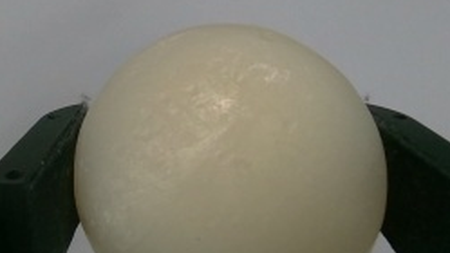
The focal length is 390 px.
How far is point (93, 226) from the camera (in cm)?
7.5
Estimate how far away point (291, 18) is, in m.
0.21
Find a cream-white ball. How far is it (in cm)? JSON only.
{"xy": [230, 167], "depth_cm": 6.9}
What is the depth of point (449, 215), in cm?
6.9
